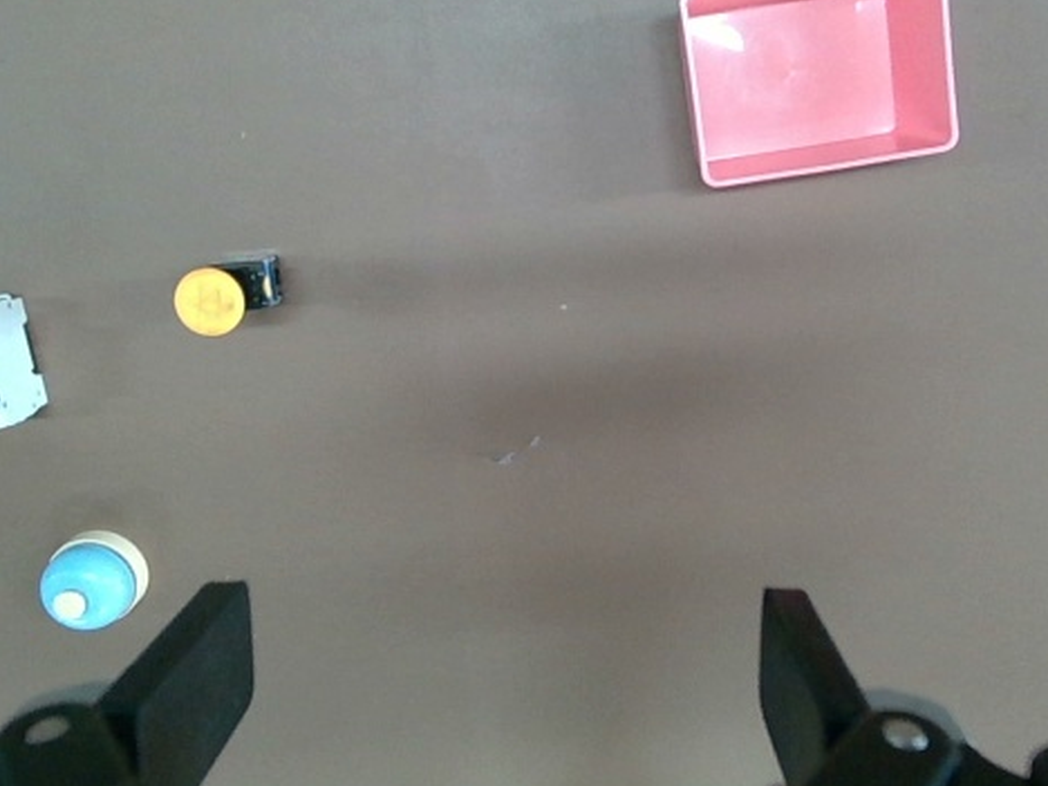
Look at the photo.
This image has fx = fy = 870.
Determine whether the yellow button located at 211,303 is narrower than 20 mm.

no

